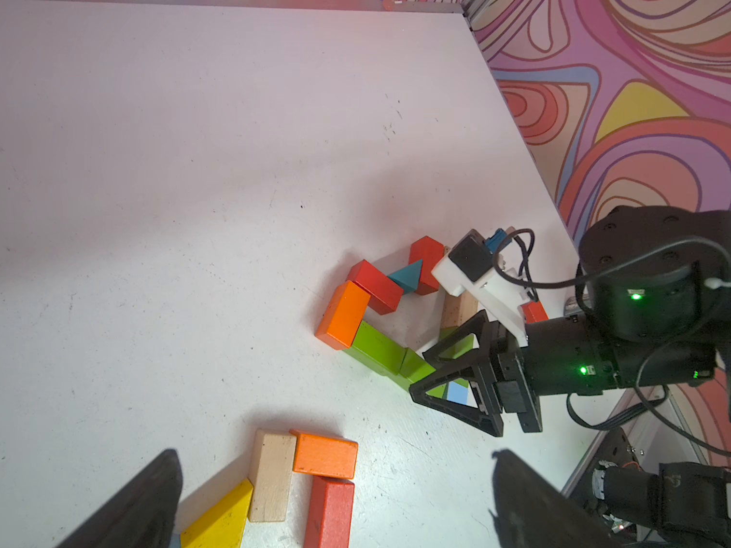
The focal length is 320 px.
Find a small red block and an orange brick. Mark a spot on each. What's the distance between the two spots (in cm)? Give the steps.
Small red block: pixel (425, 248), depth ≈ 39.5 cm
Orange brick: pixel (348, 304), depth ≈ 33.0 cm
Offset in the image plane ≈ 11.5 cm
Depth offset = 39.5 − 33.0 = 6.5 cm
Straight-line distance = √(offset in the image plane² + depth offset²) = √(11.5² + 6.5²) = 13.2 cm
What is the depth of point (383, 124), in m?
0.45
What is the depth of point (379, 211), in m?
0.41
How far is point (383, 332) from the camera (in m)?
0.38
